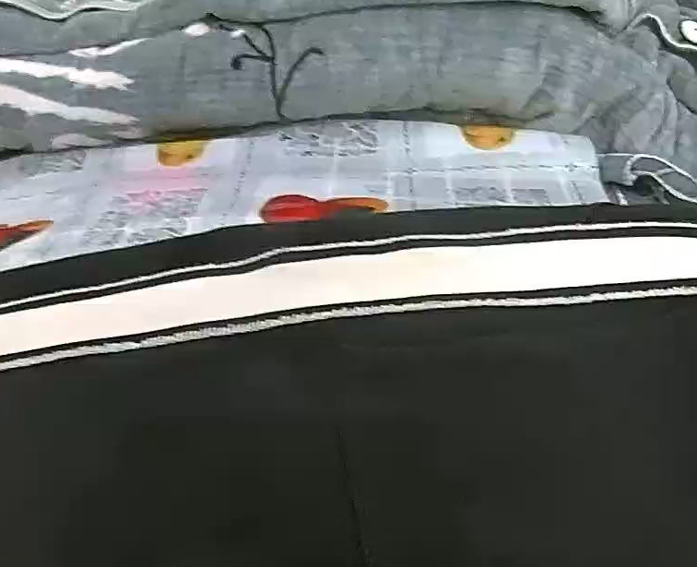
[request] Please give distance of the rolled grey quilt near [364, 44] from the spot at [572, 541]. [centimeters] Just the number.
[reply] 37.9
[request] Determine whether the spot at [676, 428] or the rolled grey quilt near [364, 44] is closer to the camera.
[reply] spot at [676, 428]
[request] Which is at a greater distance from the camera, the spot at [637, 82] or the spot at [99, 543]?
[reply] spot at [637, 82]
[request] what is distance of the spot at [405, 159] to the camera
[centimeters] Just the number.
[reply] 43.5
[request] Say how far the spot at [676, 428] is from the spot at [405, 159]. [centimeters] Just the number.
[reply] 31.4
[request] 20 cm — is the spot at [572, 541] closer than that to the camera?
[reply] yes
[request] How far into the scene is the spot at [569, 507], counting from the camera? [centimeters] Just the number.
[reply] 14.3
